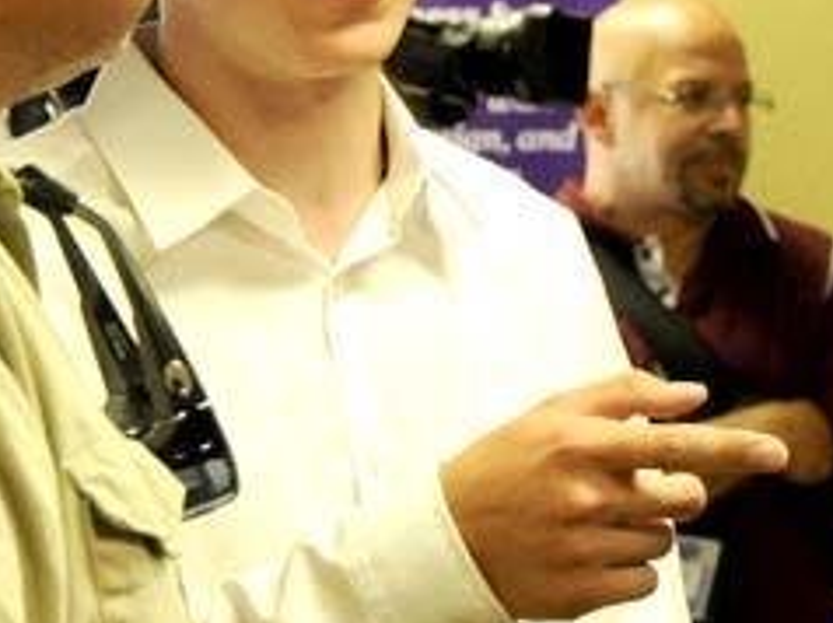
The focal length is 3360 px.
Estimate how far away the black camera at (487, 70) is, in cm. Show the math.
Edges: (387, 69), (590, 57)
Real size ≈ 16.8 cm
Apparent size = √((590 − 387)² + (69 − 57)²) = 203 px
Depth = focal length × real size / apparent size = 3360 × 16.8 / 203 = 278.1 cm
